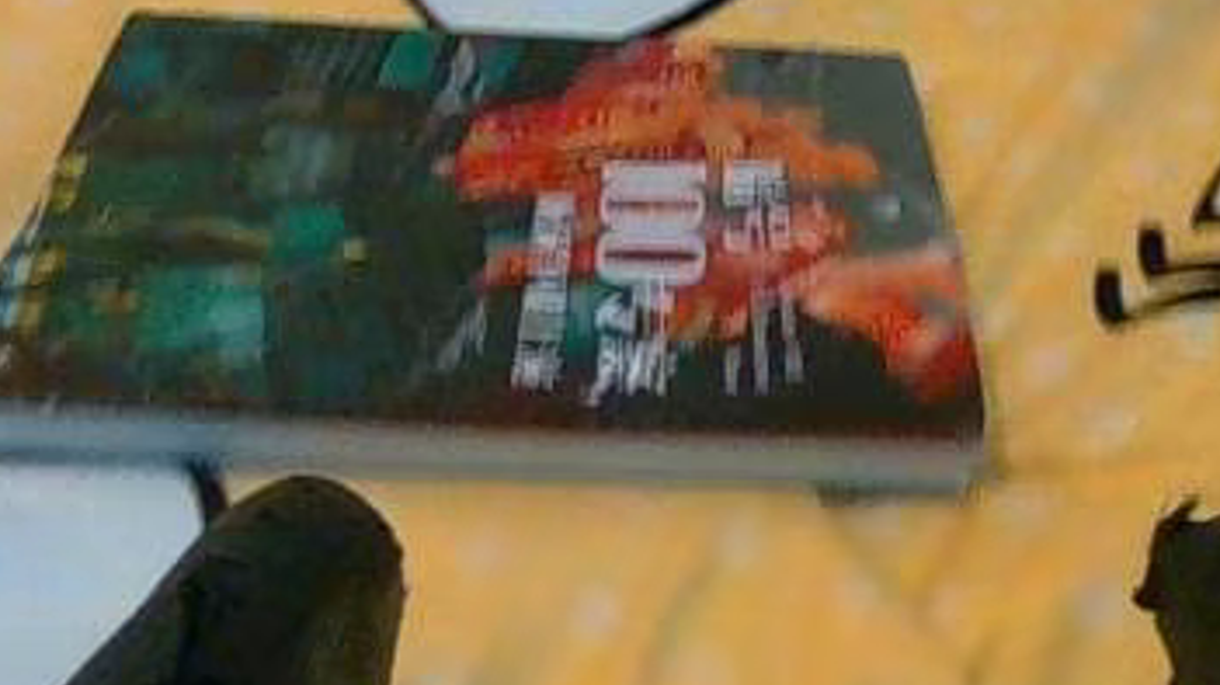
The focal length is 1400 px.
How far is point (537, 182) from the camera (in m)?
0.309
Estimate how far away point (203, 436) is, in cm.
25.9
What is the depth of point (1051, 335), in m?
0.285
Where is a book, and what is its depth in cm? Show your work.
Position in the image: (324, 245)
Opposite edges: (22, 232), (960, 277)
Span in pixels = sqrt((960 - 22)^2 + (277 - 232)^2) = 939 px
Real span: about 19.5 cm
Distance = focal length * real span / span in pixels = 1400 * 19.5 / 939 = 29.1 cm
